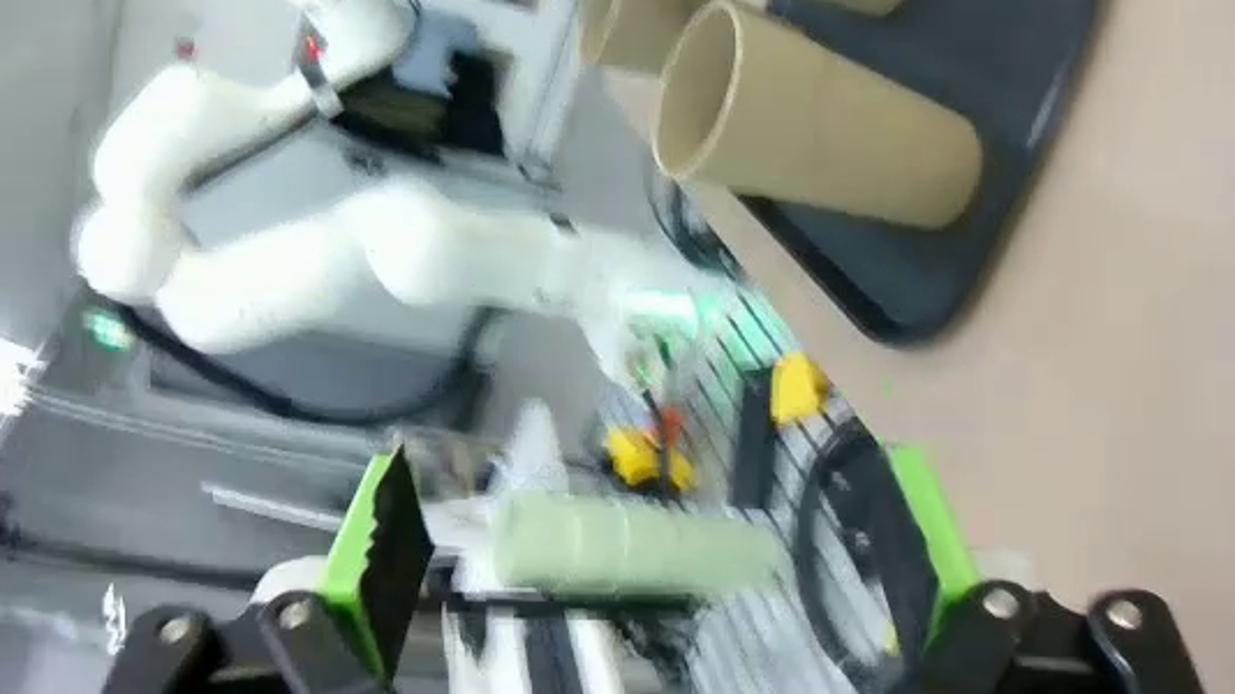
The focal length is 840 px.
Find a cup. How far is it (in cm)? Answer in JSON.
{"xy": [766, 114], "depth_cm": 35.4}
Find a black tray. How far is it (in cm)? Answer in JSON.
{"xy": [986, 38], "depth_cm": 42.6}
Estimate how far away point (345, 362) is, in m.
4.66
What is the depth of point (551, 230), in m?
0.94
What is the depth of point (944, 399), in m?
0.41
